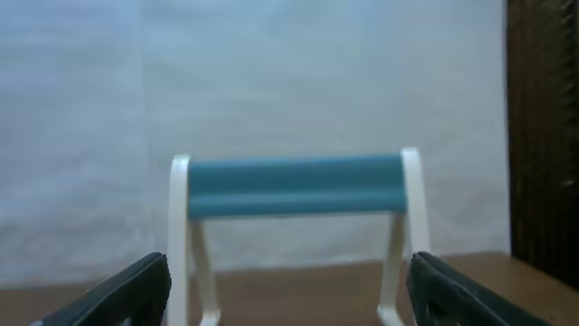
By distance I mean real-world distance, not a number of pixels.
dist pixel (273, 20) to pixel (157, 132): 40.8 cm.
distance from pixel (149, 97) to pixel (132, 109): 5.2 cm.
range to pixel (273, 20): 75.2 cm.
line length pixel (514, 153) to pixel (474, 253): 29.5 cm.
